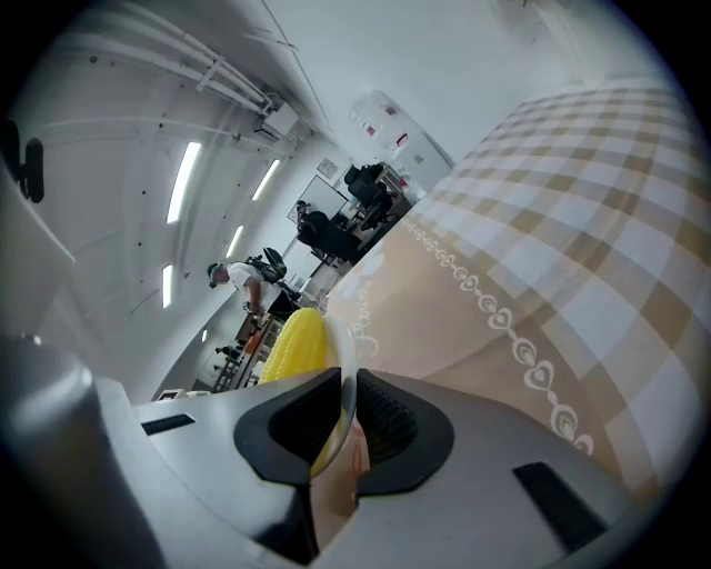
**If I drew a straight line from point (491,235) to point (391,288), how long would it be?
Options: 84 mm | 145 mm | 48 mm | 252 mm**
145 mm

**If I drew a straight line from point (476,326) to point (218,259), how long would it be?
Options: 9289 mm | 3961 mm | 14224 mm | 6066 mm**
3961 mm

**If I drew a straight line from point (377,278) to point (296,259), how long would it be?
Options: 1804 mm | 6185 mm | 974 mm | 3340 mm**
3340 mm

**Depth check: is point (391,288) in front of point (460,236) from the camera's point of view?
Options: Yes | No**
No

